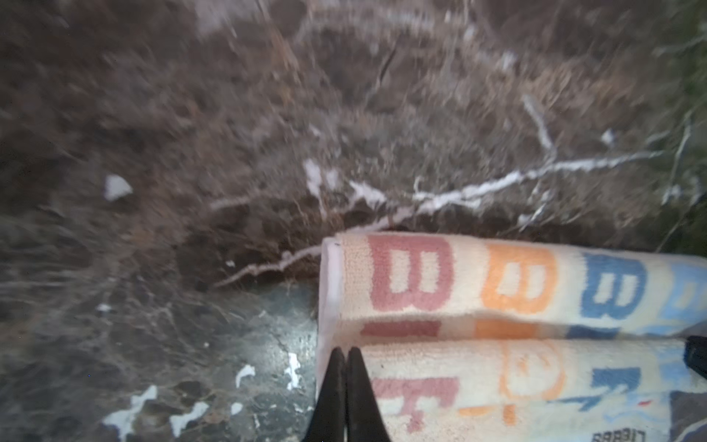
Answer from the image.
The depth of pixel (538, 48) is 0.13 m.
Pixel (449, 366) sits 0.12 m from the camera.
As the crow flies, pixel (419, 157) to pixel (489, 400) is 0.12 m.
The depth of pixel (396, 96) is 0.12 m.
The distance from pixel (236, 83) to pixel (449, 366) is 0.15 m.
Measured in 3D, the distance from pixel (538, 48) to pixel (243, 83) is 0.15 m.
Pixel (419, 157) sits 0.13 m from the camera.
